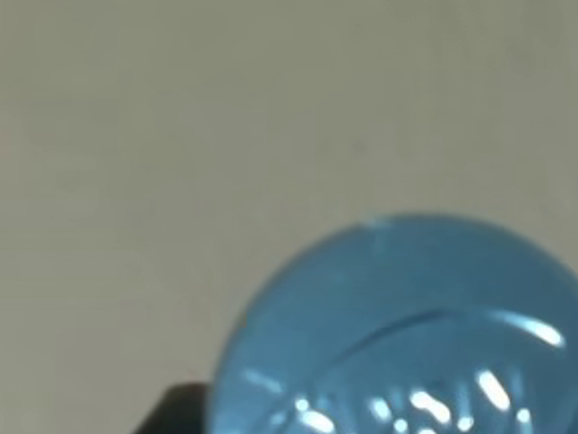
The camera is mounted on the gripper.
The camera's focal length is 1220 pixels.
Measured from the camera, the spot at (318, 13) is 0.26 meters away.
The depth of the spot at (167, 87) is 0.26 meters.
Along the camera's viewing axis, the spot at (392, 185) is 0.24 meters out.
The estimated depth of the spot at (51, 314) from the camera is 0.24 meters.
